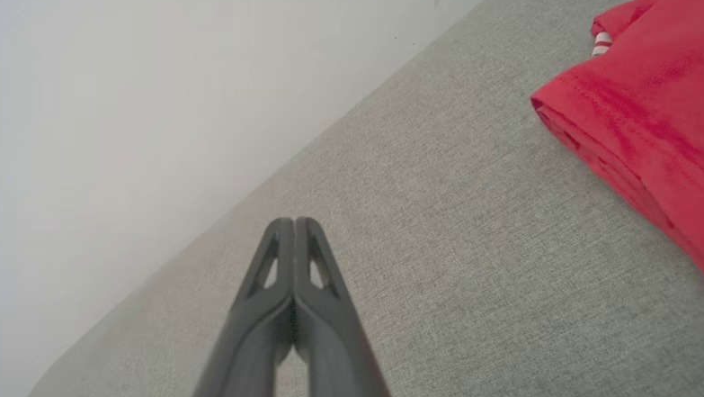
Taking the spot at (x=586, y=198) as the reference, the spot at (x=105, y=395) is farther away by 171 millimeters.
Measured from the camera, the farther of the spot at (x=370, y=149) and the spot at (x=539, y=332) is the spot at (x=370, y=149).
The actual distance between the spot at (x=659, y=318) and the spot at (x=586, y=198) is close to 58 millimeters.
The range from the camera to the spot at (x=659, y=318) is 164 millimeters.
